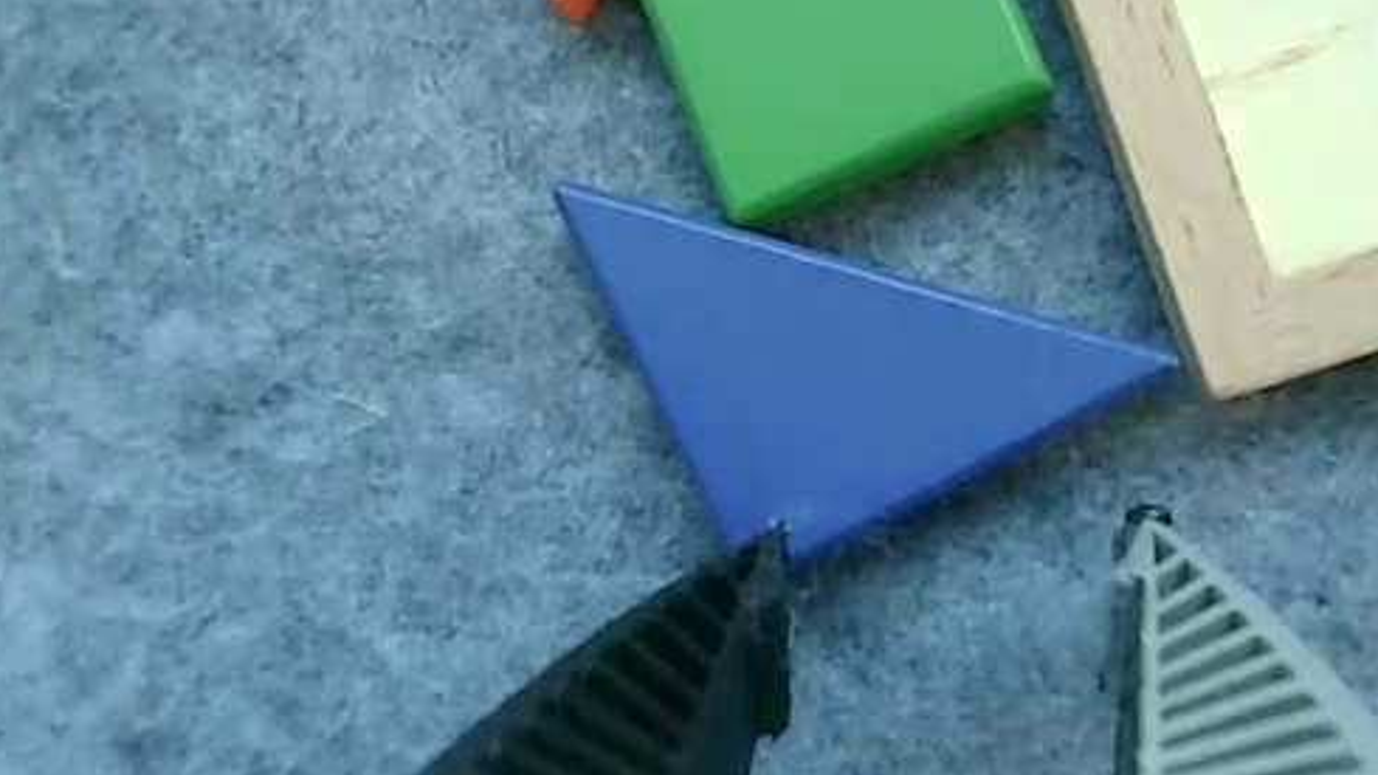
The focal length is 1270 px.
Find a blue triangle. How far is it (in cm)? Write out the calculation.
Location: (829, 393)
Opposite edges: (789, 547), (870, 271)
Apparent span = √((870 − 789)² + (547 − 271)²) = 288 px
True span ≈ 2.8 cm
Depth = focal length × true span ÷ apparent span = 1270 × 2.8 ÷ 288 = 12.3 cm
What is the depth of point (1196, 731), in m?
0.093
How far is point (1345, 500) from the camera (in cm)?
12.7
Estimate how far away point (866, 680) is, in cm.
13.0
